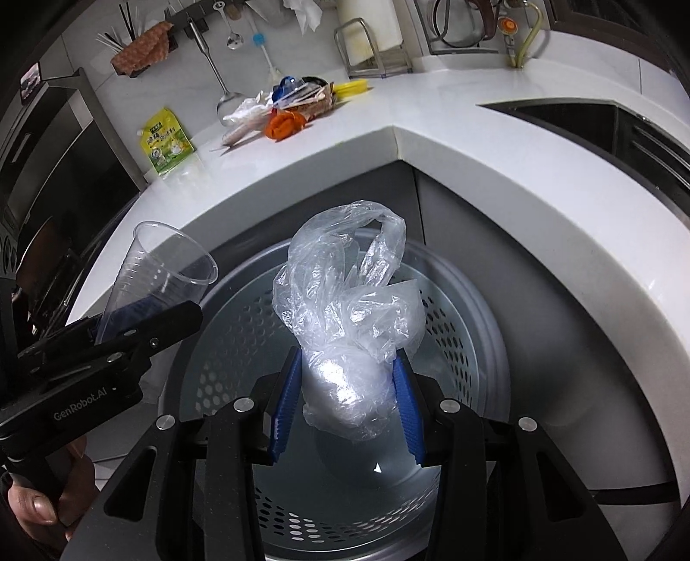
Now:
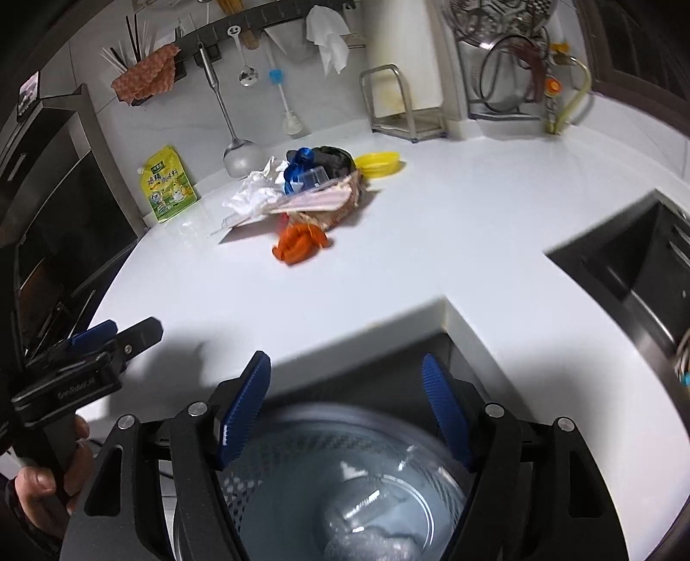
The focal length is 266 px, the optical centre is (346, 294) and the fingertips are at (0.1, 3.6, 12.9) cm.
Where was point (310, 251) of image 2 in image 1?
[294, 130]
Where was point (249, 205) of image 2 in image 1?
[245, 112]
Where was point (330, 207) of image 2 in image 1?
[309, 101]
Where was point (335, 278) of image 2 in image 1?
[313, 135]
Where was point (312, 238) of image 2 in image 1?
[295, 121]
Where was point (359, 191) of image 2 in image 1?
[332, 98]
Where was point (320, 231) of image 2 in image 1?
[301, 116]
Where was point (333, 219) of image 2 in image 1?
[312, 114]
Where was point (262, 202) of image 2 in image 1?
[255, 109]
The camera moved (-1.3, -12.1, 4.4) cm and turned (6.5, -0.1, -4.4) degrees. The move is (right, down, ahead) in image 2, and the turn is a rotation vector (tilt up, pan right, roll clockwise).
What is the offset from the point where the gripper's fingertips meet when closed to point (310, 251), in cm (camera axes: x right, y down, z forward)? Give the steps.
Same point in image 1: (294, 130)
Lens distortion: too large to triangulate
Depth by eye ≈ 23.8 cm
Right of the camera = (x - centre x) * depth / focal length = (310 - 346) * 23.8 / 266 = -3.2 cm
Down from the camera = (y - centre y) * depth / focal length = (251 - 294) * 23.8 / 266 = -3.8 cm
From the fingertips = (right, down, depth) - fingertips = (-3.2, -3.8, 23.8) - (0.1, 3.6, 12.9) = (-3.3, -7.4, 10.9) cm
If I closed now, would that point be between the fingertips? no
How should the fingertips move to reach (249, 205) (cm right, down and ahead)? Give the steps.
Same point in image 1: (245, 112)
Lens distortion: too large to triangulate
Depth by eye ≈ 24.5 cm
Right of the camera ≈ -9.8 cm
Down from the camera ≈ -9.0 cm
From the fingertips = (right, down, depth) - fingertips = (-9.8, -9.0, 24.5) - (0.1, 3.6, 12.9) = (-9.9, -12.6, 11.6) cm
If I closed now, would that point be between the fingertips? no
